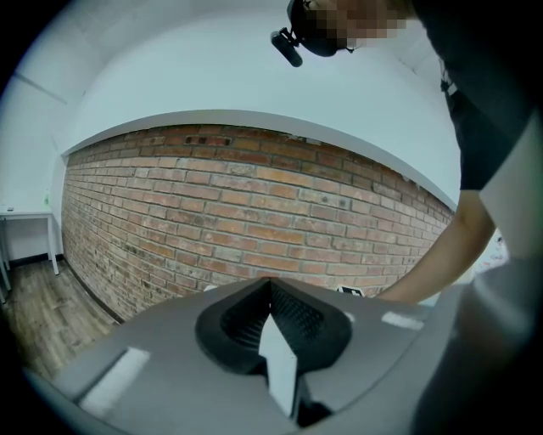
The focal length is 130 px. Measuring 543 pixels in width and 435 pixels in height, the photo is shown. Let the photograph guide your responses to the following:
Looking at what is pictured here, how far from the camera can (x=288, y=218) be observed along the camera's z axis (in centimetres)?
46.9

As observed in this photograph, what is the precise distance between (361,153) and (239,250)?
616mm

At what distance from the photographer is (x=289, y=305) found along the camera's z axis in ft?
0.245

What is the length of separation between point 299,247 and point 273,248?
10.1 centimetres

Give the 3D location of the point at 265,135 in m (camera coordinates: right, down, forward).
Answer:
(-0.024, -0.319, 0.454)

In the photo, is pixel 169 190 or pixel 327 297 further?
pixel 169 190

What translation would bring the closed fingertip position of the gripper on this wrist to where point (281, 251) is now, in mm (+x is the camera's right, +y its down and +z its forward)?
(30, 81, 362)

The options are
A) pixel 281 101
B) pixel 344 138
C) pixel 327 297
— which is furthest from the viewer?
pixel 344 138

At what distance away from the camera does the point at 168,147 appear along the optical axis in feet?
1.444

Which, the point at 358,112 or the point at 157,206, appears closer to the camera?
the point at 358,112

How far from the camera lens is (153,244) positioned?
1.494ft

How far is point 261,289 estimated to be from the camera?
91 mm

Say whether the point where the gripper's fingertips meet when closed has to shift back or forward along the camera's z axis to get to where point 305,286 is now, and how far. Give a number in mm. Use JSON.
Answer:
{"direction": "back", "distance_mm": 29}

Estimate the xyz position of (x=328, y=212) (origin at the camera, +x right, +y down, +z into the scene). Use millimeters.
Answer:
(226, -14, 476)

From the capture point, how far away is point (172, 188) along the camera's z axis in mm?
449

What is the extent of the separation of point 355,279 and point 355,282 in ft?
0.053

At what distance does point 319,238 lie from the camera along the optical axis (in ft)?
1.566

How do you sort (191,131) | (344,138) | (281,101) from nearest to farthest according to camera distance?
(281,101) → (344,138) → (191,131)

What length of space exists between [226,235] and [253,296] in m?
0.415

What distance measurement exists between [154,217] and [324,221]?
722mm

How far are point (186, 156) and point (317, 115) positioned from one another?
51.8 centimetres

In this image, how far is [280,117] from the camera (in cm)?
34.2

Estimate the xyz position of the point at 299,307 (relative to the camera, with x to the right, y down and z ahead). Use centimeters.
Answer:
(1.7, 5.4, 6.5)

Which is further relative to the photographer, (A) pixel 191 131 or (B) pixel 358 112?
(A) pixel 191 131

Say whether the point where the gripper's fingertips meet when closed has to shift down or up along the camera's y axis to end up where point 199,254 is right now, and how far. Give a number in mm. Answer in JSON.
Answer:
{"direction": "down", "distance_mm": 99}

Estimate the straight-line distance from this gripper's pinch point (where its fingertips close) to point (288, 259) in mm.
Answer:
387

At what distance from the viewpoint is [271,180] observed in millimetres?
461
